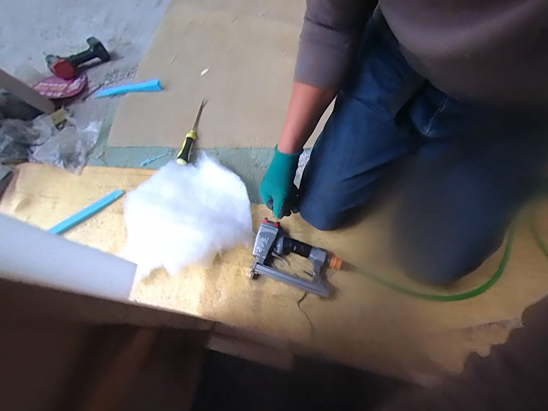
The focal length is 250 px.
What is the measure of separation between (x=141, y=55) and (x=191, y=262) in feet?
2.66

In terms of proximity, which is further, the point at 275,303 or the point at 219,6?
the point at 219,6

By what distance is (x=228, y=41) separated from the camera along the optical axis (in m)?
0.92

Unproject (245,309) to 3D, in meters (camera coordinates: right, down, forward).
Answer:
(-0.066, 0.238, 0.566)

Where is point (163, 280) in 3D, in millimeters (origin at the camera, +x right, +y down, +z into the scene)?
(-259, 177, 580)

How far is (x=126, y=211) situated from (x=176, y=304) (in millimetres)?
261

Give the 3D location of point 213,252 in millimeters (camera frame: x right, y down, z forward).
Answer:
(-145, 113, 591)

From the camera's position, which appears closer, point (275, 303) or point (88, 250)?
point (88, 250)

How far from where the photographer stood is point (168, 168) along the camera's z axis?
0.68 meters

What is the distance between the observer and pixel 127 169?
28.03 inches

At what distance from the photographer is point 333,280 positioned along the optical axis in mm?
575

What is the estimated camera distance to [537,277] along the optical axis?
0.57m

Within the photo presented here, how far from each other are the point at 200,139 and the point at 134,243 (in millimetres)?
341

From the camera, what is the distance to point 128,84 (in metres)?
0.84

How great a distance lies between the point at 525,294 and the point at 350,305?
40.0cm

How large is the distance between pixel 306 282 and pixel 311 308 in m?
0.06

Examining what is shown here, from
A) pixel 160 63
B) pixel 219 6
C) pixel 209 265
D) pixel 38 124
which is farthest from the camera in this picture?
pixel 219 6

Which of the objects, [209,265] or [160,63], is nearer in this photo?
[209,265]

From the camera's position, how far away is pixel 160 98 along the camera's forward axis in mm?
823

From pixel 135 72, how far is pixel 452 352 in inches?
46.81

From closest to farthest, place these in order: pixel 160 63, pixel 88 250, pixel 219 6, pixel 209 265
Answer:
pixel 88 250 → pixel 209 265 → pixel 160 63 → pixel 219 6

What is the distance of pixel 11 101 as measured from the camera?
2.402ft

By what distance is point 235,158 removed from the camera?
72.9cm
